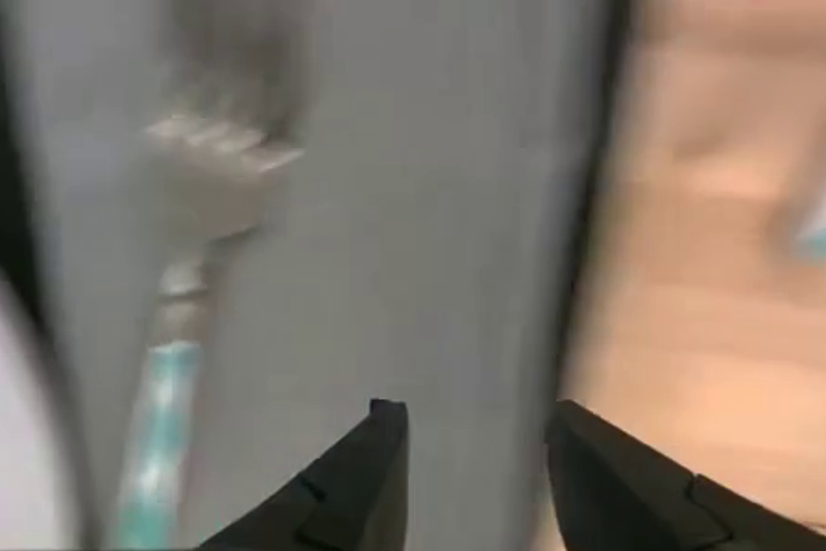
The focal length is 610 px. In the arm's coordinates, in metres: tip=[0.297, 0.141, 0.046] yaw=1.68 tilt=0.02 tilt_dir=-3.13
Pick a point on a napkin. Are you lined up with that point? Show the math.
Napkin: at (403, 222)
Where the gripper would land: (476, 336)
Error right in the image ≈ -0.019 m
Error up in the image ≈ 0.029 m
Image right, in the arm's axes = (cos(yaw), sin(yaw)) = (cos(1.68), sin(1.68)) = (-0.109, 0.994)
Image up, in the arm's axes = (-sin(yaw), cos(yaw)) = (-0.994, -0.109)
Move = error right * image right + error up * image up = -0.019 * (-0.109, 0.994) + 0.029 * (-0.994, -0.109) = (-0.027, -0.022) m
Target = tip + move = (0.297, 0.141) + (-0.027, -0.022) = (0.270, 0.119) m
Length of the move = sqrt((-0.027)^2 + (-0.022)^2) = 0.035 m
Lined up (within 0.02 m)? 0.035 >= 0.02, so no
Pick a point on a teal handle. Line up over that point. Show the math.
Teal handle: at (174, 361)
Where the gripper would land: (476, 336)
Error right in the image ≈ -0.080 m
Error up in the image ≈ -0.006 m
Image right, in the arm's axes = (cos(yaw), sin(yaw)) = (cos(1.68), sin(1.68)) = (-0.109, 0.994)
Image up, in the arm's axes = (-sin(yaw), cos(yaw)) = (-0.994, -0.109)
Move = error right * image right + error up * image up = -0.080 * (-0.109, 0.994) + (-0.006) * (-0.994, -0.109) = (0.015, -0.079) m
Target = tip + move = (0.297, 0.141) + (0.015, -0.079) = (0.312, 0.062) m
Length of the move = sqrt(0.015^2 + (-0.079)^2) = 0.080 m
Lined up before the move (within 0.02 m)? 0.080 >= 0.02, so no
